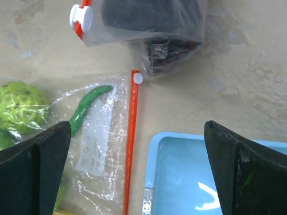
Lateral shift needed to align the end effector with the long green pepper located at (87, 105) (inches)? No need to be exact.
Something like 3 inches left.
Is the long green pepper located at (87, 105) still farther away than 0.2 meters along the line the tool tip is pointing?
no
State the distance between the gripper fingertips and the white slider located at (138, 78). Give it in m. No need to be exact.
It measures 0.20 meters.
